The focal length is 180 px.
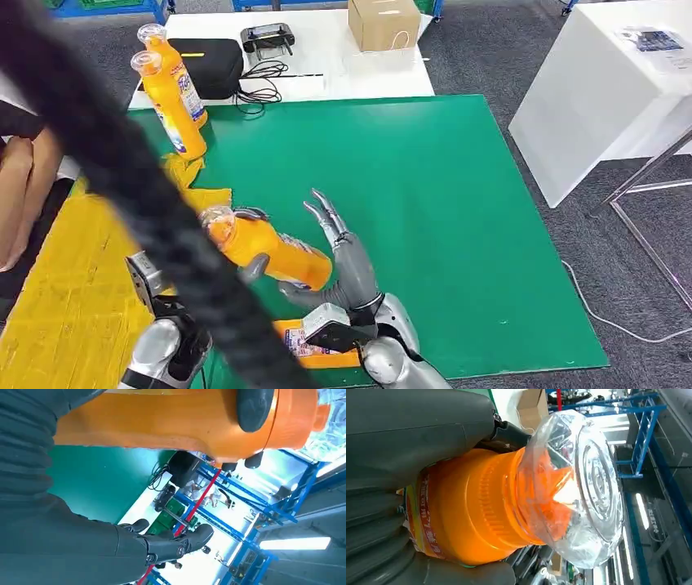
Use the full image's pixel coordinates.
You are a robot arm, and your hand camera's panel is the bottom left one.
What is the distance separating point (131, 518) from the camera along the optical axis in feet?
2.892

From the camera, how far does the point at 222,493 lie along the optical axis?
3.692 m
